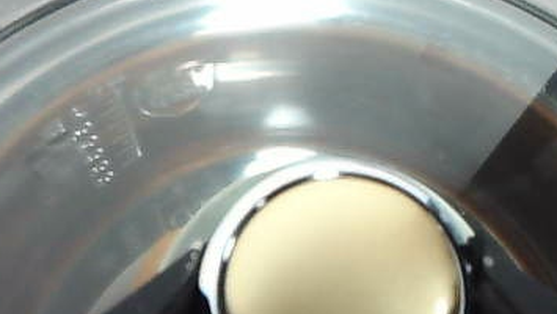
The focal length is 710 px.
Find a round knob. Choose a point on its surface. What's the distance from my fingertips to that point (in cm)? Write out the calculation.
Where the fingertips would meet: pixel (337, 265), depth ≈ 13.3 cm
Round knob: pixel (342, 270), depth ≈ 11.0 cm
Forward = object depth − fingertip depth = 11.0 − 13.3 = -2.3 cm
Right of the fingertips ≈ 0.1 cm
Down from the fingertips ≈ -0.4 cm
Distance = √(forward² + right² + down²) = √((-2.3)² + 0.1² + (-0.4)²) = 2.3 cm
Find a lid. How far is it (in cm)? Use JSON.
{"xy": [38, 179], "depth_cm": 19.5}
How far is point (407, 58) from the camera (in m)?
0.215
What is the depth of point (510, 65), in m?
0.211
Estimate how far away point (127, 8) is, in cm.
20.3
